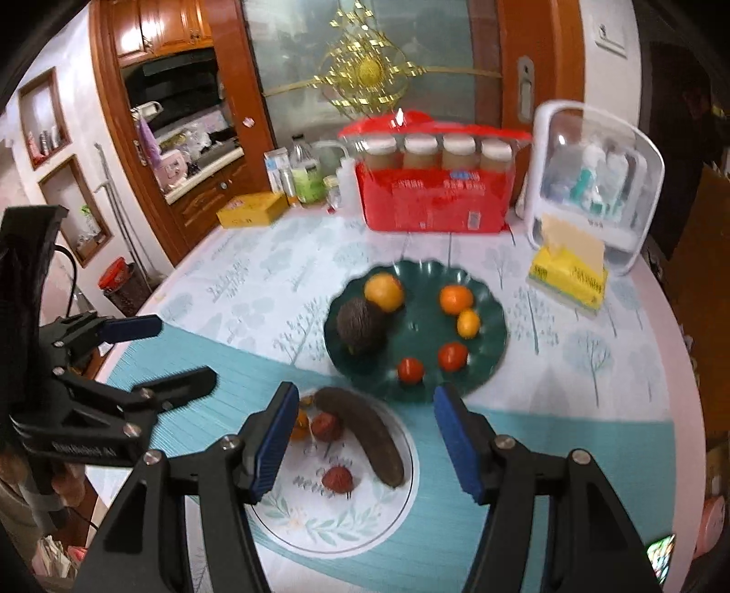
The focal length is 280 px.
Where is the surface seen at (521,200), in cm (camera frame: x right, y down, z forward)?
(37.4, -27.2, 55.6)

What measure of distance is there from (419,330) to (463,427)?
0.928 ft

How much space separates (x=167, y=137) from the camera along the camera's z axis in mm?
1279

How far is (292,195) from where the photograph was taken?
67.7 cm

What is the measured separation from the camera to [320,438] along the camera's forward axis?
0.895ft

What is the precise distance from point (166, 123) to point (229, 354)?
2022mm

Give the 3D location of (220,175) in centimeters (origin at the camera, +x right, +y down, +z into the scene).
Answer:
(-89.4, -85.2, 139.3)

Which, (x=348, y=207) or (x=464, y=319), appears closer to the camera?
(x=464, y=319)

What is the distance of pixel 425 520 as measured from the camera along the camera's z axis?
216mm

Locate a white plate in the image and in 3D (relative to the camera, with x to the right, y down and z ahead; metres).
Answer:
[338,525], at (-0.028, 0.214, 0.222)

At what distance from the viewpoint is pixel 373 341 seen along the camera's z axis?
0.332 metres

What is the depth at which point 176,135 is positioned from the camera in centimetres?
123.9

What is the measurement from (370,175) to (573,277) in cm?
36.9

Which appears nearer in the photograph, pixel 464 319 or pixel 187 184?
pixel 464 319

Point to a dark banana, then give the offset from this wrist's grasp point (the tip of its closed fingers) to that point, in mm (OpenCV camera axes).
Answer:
(365, 433), offset (-1, 84, 133)

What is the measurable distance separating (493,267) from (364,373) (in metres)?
0.292

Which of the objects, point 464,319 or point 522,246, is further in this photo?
point 522,246

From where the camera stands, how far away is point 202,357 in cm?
38.9

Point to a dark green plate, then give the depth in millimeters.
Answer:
(493, 351), 310 millimeters

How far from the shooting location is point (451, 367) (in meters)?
0.308
